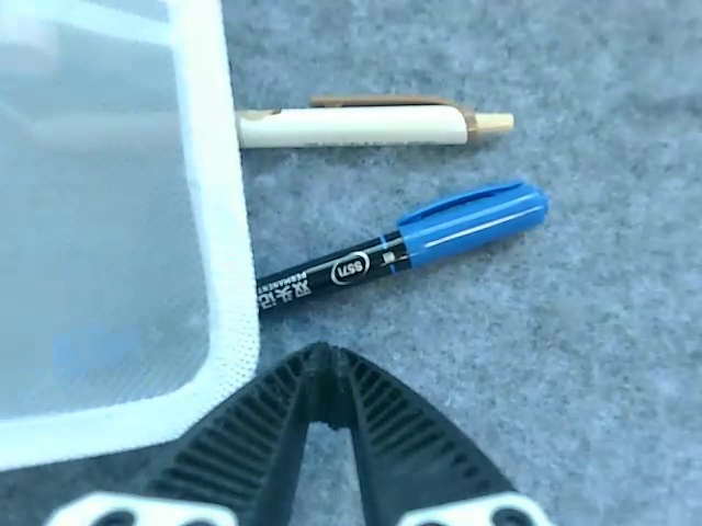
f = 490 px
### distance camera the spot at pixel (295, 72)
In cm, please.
It's about 15.4 centimetres away.

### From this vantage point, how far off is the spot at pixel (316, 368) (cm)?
It's 11.5 centimetres away.

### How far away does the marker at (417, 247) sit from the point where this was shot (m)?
0.133 metres, roughly.

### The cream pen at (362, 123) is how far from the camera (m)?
It's roughly 0.142 metres from the lens.

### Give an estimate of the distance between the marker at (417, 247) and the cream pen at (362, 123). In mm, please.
Straight line: 40 millimetres.

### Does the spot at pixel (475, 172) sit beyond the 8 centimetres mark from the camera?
yes

